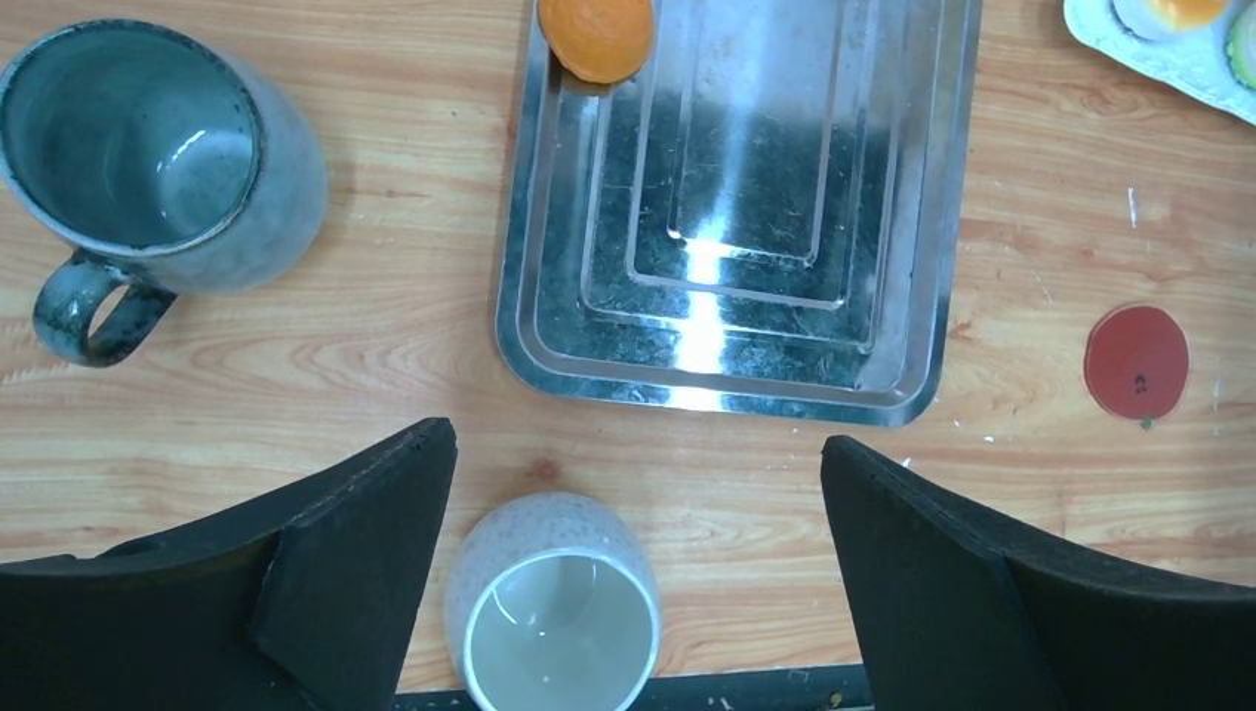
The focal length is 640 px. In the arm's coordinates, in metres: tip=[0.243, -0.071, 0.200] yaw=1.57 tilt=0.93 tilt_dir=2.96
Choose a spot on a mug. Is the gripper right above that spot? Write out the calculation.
Mug: at (551, 593)
Going straight down, the gripper lands at: (555, 406)
Offset right in the image ≈ 0.000 m
Offset up in the image ≈ -0.097 m
Image right, in the arm's axes = (cos(yaw), sin(yaw)) = (cos(1.57), sin(1.57)) = (0.001, 1.000)
Image up, in the arm's axes = (-sin(yaw), cos(yaw)) = (-1.000, 0.001)
Move = offset right × image right + offset up × image up = 0.000 × (0.001, 1.000) + (-0.097) × (-1.000, 0.001) = (0.097, 0.000) m
Target = tip + move = (0.243, -0.071) + (0.097, 0.000) = (0.340, -0.071) m
Length of the move = √(0.097² + 0.000²) = 0.097 m
Lined up (within 0.02 m)? 0.097 ≥ 0.02, so no
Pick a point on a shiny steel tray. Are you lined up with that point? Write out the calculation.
Shiny steel tray: at (730, 259)
Going straight down, the gripper lands at: (555, 406)
Offset right in the image ≈ 0.094 m
Offset up in the image ≈ 0.082 m
Image right, in the arm's axes = (cos(yaw), sin(yaw)) = (cos(1.57), sin(1.57)) = (0.001, 1.000)
Image up, in the arm's axes = (-sin(yaw), cos(yaw)) = (-1.000, 0.001)
Move = offset right × image right + offset up × image up = 0.094 × (0.001, 1.000) + 0.082 × (-1.000, 0.001) = (-0.082, 0.094) m
Target = tip + move = (0.243, -0.071) + (-0.082, 0.094) = (0.161, 0.023) m
Length of the move = √((-0.082)² + 0.094²) = 0.125 m
Lined up (within 0.02 m)? 0.125 ≥ 0.02, so no
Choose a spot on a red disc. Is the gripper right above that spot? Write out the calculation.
Red disc: at (1136, 348)
Going straight down, the gripper lands at: (555, 406)
Offset right in the image ≈ 0.386 m
Offset up in the image ≈ 0.043 m
Image right, in the arm's axes = (cos(yaw), sin(yaw)) = (cos(1.57), sin(1.57)) = (0.001, 1.000)
Image up, in the arm's axes = (-sin(yaw), cos(yaw)) = (-1.000, 0.001)
Move = offset right × image right + offset up × image up = 0.386 × (0.001, 1.000) + 0.043 × (-1.000, 0.001) = (-0.043, 0.386) m
Target = tip + move = (0.243, -0.071) + (-0.043, 0.386) = (0.200, 0.315) m
Length of the move = √((-0.043)² + 0.386²) = 0.388 m
Lined up (within 0.02 m)? 0.388 ≥ 0.02, so no
